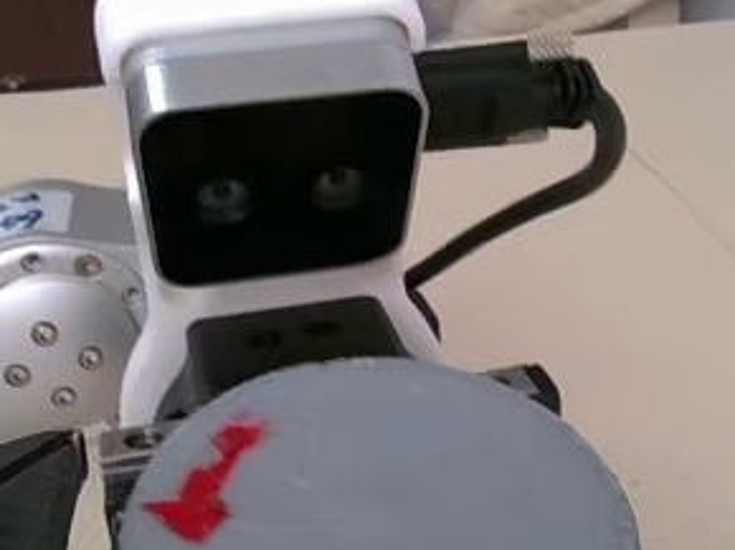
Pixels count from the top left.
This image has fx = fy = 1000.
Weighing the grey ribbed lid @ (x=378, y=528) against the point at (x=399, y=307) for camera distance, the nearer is the grey ribbed lid @ (x=378, y=528).
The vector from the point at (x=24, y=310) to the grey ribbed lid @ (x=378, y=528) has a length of 150mm.
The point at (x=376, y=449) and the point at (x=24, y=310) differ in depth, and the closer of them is the point at (x=376, y=449).
